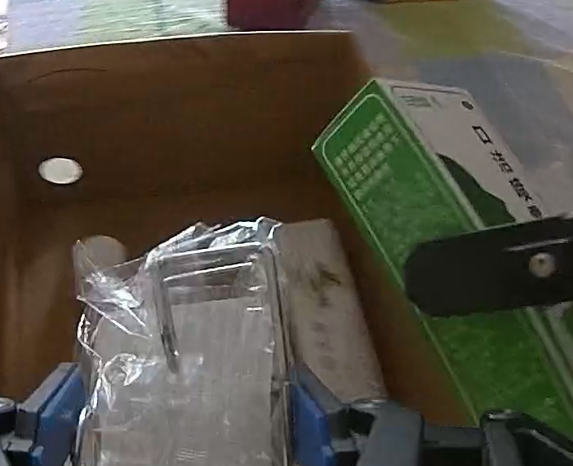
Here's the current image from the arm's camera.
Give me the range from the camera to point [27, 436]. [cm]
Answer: Approximately 9.8 cm
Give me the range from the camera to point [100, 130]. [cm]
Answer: Approximately 34.5 cm
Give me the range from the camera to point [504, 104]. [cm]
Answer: Approximately 51.3 cm
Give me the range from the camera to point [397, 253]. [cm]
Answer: Approximately 16.0 cm
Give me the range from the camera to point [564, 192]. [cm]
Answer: Approximately 45.9 cm
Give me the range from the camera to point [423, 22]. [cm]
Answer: Approximately 57.3 cm
